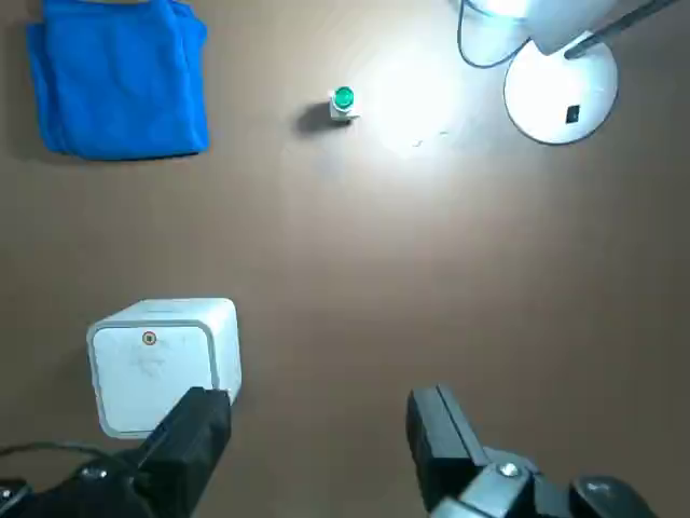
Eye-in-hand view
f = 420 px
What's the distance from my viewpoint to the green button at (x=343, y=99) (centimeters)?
Approx. 46.4 cm
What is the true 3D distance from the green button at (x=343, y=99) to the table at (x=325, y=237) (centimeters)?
Approx. 18.5 cm
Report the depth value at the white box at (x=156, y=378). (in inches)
Approx. 19.3 in
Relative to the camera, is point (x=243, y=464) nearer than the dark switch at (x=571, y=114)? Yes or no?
No
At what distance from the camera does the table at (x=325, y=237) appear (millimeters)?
Approx. 572 mm
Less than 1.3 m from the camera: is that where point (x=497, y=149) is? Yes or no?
Yes
